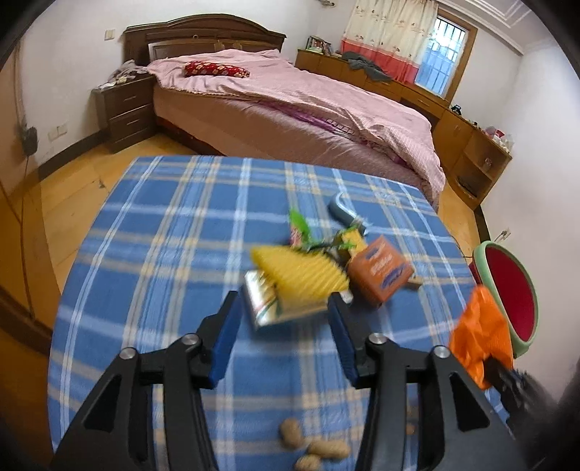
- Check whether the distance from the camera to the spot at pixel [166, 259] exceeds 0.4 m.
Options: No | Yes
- No
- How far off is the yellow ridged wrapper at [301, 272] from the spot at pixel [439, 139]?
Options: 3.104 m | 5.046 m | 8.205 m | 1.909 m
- 3.104 m
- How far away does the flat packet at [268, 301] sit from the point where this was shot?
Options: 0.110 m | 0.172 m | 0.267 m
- 0.172 m
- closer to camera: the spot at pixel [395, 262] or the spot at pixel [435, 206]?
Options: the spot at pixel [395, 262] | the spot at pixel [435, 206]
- the spot at pixel [395, 262]
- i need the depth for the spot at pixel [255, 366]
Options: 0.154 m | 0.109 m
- 0.154 m
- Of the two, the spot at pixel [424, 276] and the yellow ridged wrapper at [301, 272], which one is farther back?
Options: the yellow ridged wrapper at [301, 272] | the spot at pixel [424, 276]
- the spot at pixel [424, 276]
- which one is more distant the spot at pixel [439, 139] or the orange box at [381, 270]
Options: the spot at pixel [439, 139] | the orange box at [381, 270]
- the spot at pixel [439, 139]
